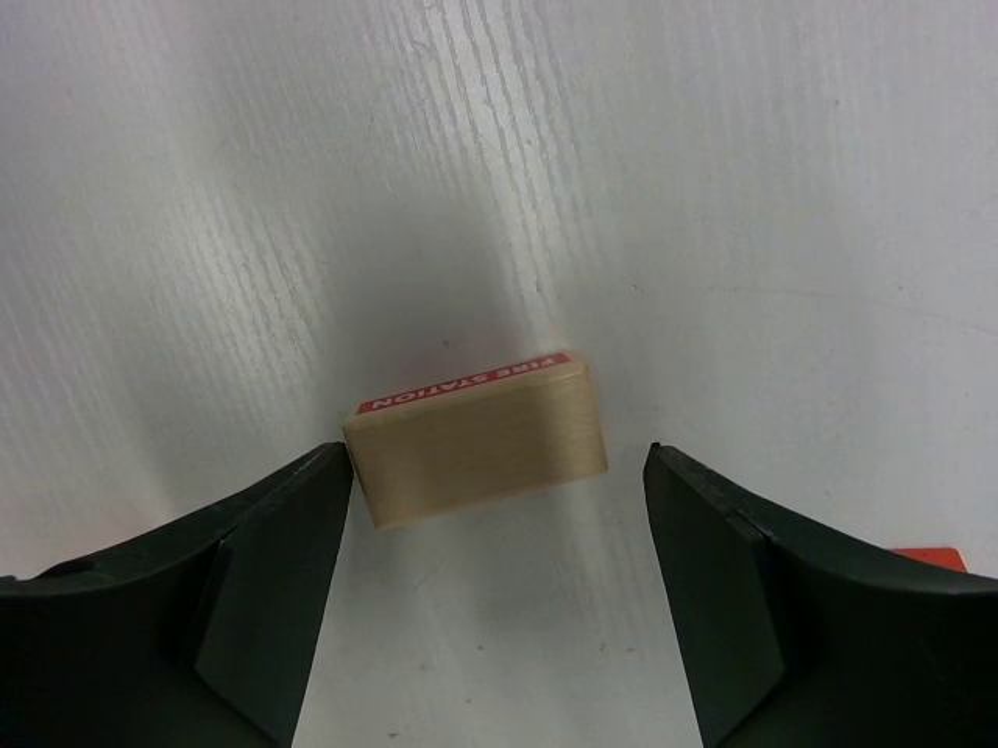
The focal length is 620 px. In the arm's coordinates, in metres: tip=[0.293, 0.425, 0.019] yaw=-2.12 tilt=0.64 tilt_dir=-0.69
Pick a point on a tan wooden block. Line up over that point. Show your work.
Tan wooden block: at (476, 441)
Going straight down, the gripper lands at: (493, 457)
Error right in the picture ≈ -0.004 m
Error up in the picture ≈ 0.006 m
Picture right, in the arm's axes = (cos(yaw), sin(yaw)) = (cos(-2.12), sin(-2.12)) = (-0.522, -0.853)
Picture up, in the arm's axes = (-sin(yaw), cos(yaw)) = (0.853, -0.522)
Move = error right × picture right + error up × picture up = -0.004 × (-0.522, -0.853) + 0.006 × (0.853, -0.522) = (0.007, 0.000) m
New position = tip + move = (0.293, 0.425) + (0.007, 0.000) = (0.300, 0.425) m
Distance to move = √(0.007² + 0.000²) = 0.007 m
Already lined up (within 0.02 m)? 0.007 < 0.02, so yes
